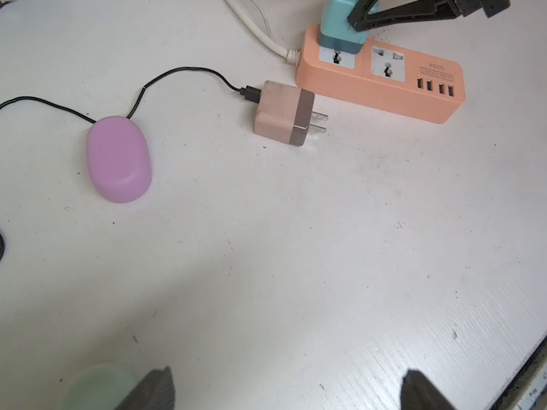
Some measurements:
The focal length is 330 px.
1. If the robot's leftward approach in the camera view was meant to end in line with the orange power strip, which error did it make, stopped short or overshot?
overshot
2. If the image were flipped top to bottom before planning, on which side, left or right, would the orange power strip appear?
right
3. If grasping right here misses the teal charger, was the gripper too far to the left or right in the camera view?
left
